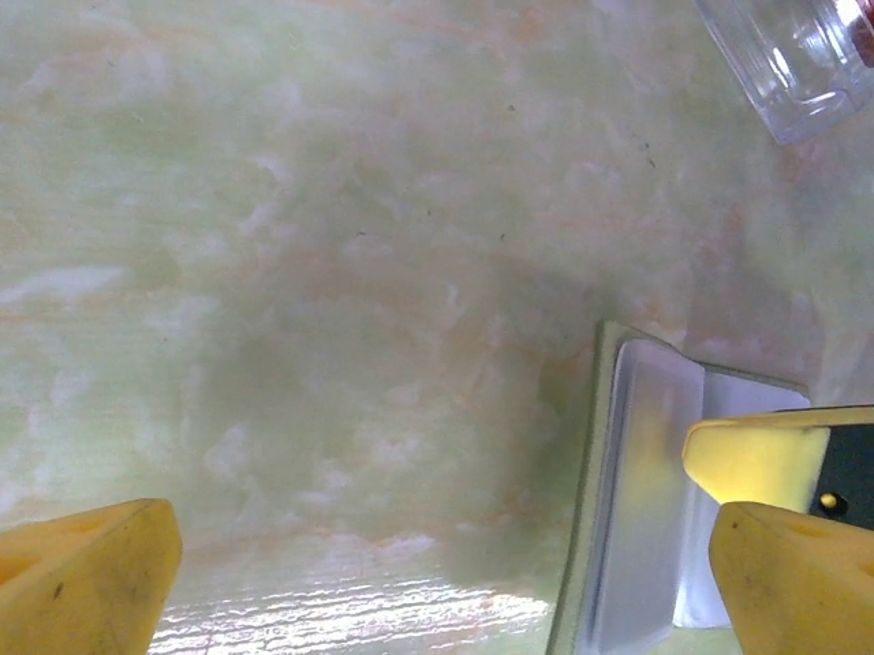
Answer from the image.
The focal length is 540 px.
my fingertips and the holder near 642,519, less than 2 inches apart?
Answer:
no
